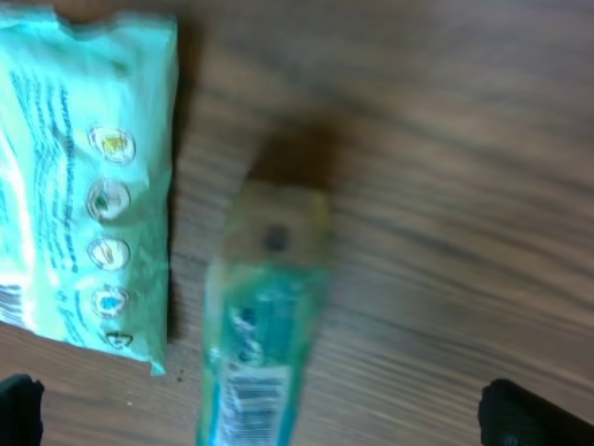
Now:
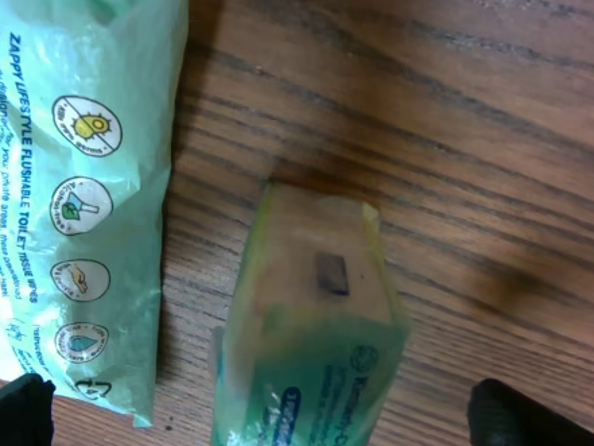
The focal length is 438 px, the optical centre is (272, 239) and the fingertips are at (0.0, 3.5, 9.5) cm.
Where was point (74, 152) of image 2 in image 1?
[103, 163]
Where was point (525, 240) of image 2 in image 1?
[437, 216]
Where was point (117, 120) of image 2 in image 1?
[132, 140]
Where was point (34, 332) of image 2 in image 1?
[75, 295]
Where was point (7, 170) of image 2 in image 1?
[57, 177]
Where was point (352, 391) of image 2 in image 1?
[288, 311]
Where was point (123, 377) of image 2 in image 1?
[141, 332]
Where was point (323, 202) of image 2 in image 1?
[284, 191]
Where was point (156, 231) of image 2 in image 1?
[163, 217]
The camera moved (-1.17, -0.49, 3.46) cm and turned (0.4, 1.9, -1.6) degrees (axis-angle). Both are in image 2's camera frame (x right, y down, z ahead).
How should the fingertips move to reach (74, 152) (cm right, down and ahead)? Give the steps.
In image 1: (103, 163)
Lens distortion: small
Without the rotation = (103, 163) rotated by (-0.4, -1.9, 1.6) degrees = (89, 160)
Shift in x = 89 - 74 = 15 px
Pixels from centre = 89 - 272 = -183 px
Depth = (focal length × move right - pixels from centre × move ahead) / shift = (438 × (-1.17) - (-183) × 3.46) / 15 = (-512.46 - (-633.18)) / 15 = 120.72 / 15 = 8.0 cm
Right of the camera = (x - centre x) × depth / focal length = (74 - 272) × 8.0 / 438 = -3.6 cm
Down from the camera = (y - centre y) × depth / focal length = (152 - 239) × 8.0 / 438 = -1.6 cm
Offset = (right, down, depth) - fingertips = (-3.6, -1.6, 8.0) - (0.0, 3.5, 9.5) = (-3.6, -5.1, -1.5) cm
Would the fingertips close on that exact spot? no
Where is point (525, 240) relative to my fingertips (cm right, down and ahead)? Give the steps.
In image 1: (437, 216)
Lens distortion: small
Without the rotation = (437, 216) rotated by (-0.4, -1.9, 1.6) degrees = (421, 224)
Shift in x = 421 - 525 = -104 px
Pixels from centre = 421 - 272 = 149 px
Depth = (focal length × move right - pixels from centre × move ahead) / shift = (438 × (-1.17) - 149 × 3.46) / (-104) = (-512.46 - 515.54) / (-104) = -1028 / (-104) = 9.9 cm
Right of the camera = (x - centre x) × depth / focal length = (525 - 272) × 9.9 / 438 = 5.7 cm
Down from the camera = (y - centre y) × depth / focal length = (240 - 239) × 9.9 / 438 = 0.0 cm
Offset = (right, down, depth) - fingertips = (5.7, 0.0, 9.9) - (0.0, 3.5, 9.5) = (5.7, -3.5, 0.4) cm
Would the fingertips close on that exact spot? no
